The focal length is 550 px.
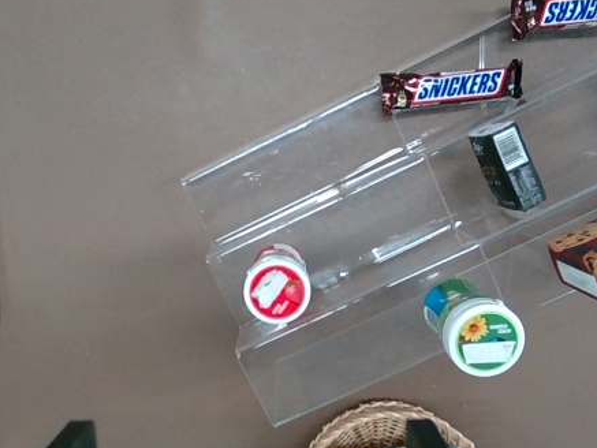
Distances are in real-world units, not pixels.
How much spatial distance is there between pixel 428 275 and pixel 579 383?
25.4 cm

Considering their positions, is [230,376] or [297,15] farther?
[230,376]

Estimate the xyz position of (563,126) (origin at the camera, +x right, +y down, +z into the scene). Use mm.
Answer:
(273, -100, 568)

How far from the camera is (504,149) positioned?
1.463ft

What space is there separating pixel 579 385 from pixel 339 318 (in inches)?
11.29

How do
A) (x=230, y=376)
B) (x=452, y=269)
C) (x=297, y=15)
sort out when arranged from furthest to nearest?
1. (x=230, y=376)
2. (x=297, y=15)
3. (x=452, y=269)

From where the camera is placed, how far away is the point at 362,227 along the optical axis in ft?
1.922

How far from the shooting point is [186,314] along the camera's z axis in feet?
1.961

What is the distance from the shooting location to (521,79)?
1.698 ft

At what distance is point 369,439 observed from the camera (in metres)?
0.609

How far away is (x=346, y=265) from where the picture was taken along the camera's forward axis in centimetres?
58.9

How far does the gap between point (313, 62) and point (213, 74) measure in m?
0.103

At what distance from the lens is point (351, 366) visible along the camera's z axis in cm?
51.9

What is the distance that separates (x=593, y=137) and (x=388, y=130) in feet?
0.694

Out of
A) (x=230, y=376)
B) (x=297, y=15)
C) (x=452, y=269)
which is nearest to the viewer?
(x=452, y=269)

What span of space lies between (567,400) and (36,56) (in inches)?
26.83

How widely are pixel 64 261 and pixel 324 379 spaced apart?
30.7cm

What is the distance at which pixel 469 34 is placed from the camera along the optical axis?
1.826 ft

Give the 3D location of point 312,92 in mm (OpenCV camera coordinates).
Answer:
(14, -136, 562)

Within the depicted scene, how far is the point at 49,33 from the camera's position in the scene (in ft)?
1.817

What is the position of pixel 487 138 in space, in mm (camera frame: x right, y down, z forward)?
(155, -70, 452)

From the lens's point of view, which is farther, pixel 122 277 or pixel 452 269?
pixel 122 277

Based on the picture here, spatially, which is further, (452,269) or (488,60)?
(488,60)
